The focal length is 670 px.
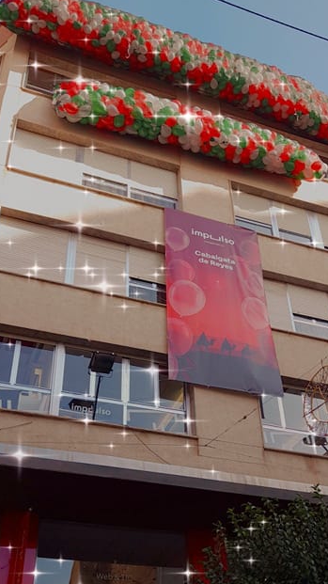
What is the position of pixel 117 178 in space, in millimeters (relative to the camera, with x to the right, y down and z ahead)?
(-1160, -2819, 16680)

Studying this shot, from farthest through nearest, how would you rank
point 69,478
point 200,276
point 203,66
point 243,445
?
point 203,66, point 200,276, point 243,445, point 69,478

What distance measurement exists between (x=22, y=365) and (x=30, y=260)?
2579 millimetres

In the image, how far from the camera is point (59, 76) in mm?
18176

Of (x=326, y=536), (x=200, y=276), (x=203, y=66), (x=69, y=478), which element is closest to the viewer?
(x=326, y=536)

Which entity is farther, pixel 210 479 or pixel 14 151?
pixel 14 151

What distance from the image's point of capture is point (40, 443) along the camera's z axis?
10.8 metres

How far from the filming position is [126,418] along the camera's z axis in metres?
12.0

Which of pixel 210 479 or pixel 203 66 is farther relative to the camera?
pixel 203 66

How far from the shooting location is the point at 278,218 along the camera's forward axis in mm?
17928

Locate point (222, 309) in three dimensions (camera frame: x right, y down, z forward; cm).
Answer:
(123, 38, 1398)

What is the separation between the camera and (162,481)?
9790 mm

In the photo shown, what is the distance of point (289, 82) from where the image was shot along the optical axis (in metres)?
20.1

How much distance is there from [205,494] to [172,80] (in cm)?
1285

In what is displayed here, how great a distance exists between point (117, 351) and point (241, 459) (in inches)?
123

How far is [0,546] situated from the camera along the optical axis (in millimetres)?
9928

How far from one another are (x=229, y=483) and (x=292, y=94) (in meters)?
13.3

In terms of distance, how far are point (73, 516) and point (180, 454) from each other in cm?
215

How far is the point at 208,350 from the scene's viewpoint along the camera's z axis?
13.2 m

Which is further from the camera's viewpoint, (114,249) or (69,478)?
(114,249)

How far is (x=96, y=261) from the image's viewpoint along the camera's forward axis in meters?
14.5

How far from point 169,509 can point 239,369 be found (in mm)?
3514

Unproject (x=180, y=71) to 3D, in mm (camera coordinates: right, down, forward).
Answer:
(483, -6165, 18888)
